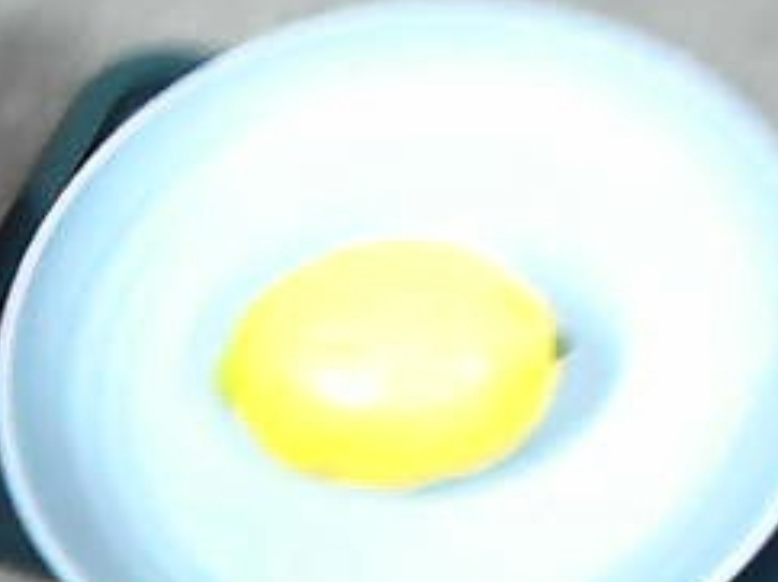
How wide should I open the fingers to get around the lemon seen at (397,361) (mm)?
Approx. 53 mm.
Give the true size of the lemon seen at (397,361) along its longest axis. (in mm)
Approx. 75 mm.
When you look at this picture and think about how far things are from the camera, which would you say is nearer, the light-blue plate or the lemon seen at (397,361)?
The lemon.
